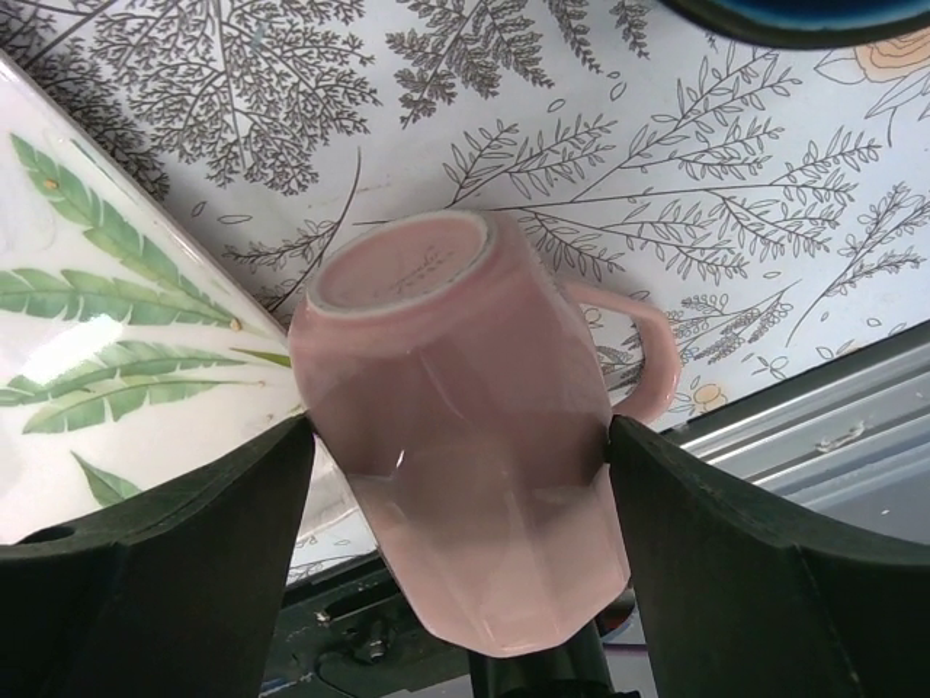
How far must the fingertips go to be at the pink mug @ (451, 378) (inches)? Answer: Something like 1.3 in.
